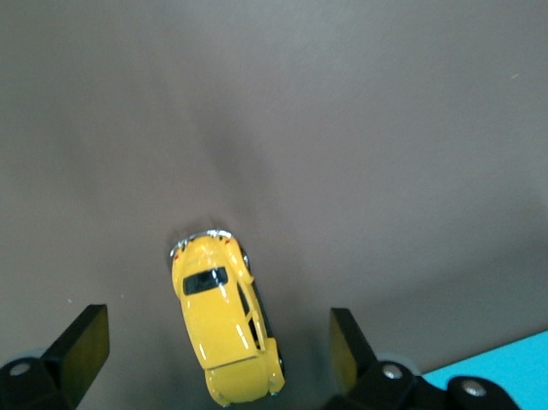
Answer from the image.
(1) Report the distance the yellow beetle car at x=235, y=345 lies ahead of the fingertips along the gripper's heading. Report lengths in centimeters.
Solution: 4.3
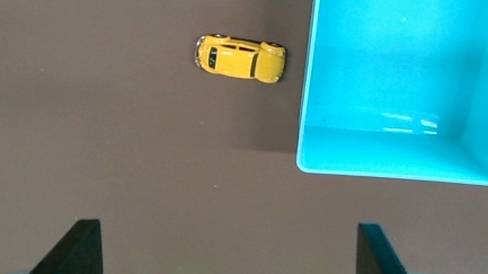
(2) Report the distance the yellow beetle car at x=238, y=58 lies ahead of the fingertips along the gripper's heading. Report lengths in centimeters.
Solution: 35.9
